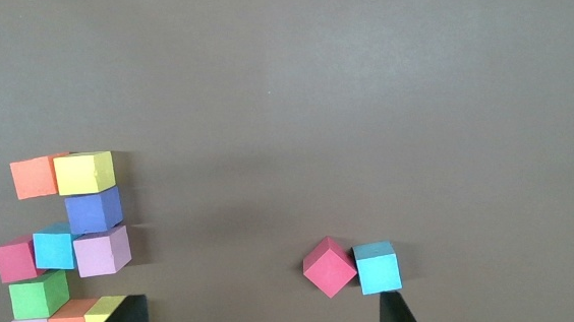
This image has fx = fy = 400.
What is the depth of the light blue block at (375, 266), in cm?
60.5
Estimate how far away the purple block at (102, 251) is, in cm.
64.4
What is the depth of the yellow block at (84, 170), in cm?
60.5
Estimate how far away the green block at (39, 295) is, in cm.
64.0
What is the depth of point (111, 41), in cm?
62.6
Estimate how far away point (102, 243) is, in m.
0.606
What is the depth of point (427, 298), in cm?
66.4
